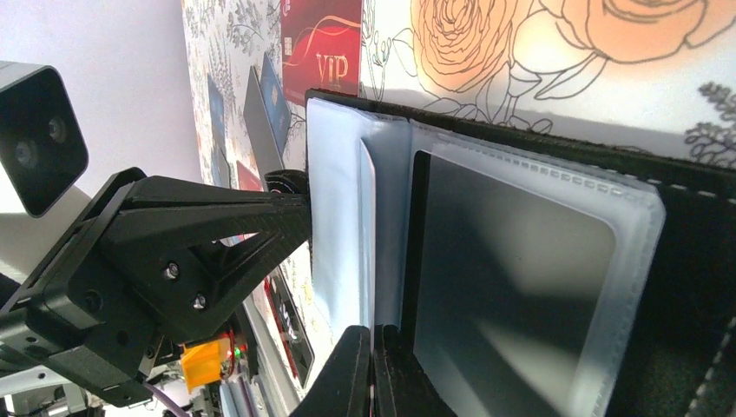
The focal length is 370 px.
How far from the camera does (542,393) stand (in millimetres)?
77

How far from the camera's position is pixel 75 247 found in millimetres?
140

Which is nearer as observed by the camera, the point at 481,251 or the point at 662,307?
the point at 662,307

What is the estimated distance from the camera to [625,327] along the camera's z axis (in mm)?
61

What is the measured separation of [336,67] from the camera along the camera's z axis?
0.472 ft

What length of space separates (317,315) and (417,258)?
0.401 ft

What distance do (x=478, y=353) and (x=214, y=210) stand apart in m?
0.117

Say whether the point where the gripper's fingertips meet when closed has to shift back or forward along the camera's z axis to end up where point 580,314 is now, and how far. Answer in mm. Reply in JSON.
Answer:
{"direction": "back", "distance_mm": 28}

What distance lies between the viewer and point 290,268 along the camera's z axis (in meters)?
0.248

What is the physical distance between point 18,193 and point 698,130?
0.552ft

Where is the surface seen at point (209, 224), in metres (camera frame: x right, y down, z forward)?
(-0.065, 0.005, 0.151)

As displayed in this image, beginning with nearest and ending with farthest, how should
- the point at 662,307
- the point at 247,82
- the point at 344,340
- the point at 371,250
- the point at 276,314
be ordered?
the point at 662,307 < the point at 344,340 < the point at 371,250 < the point at 247,82 < the point at 276,314

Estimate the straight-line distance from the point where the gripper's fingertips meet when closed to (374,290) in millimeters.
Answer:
25

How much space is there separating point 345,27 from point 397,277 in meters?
0.090

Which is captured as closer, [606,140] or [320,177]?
[606,140]

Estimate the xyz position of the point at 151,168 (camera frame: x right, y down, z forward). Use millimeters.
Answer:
(-382, -75, 648)

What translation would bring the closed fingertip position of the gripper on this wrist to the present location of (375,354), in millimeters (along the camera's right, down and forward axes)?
(-1, -4, -18)

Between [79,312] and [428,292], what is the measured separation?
0.389 feet

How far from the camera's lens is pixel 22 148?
0.118 metres

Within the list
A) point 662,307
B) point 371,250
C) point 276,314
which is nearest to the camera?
point 662,307

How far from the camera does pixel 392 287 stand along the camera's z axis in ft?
0.397

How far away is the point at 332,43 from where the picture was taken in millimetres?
143

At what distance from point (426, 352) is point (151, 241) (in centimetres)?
11.1

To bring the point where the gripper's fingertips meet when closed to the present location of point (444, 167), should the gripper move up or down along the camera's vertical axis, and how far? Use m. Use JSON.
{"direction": "up", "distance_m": 0.045}

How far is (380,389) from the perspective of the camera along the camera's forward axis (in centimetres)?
6.3

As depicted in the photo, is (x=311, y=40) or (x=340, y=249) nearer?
(x=340, y=249)

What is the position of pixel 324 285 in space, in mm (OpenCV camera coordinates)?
(-20, 32, 160)
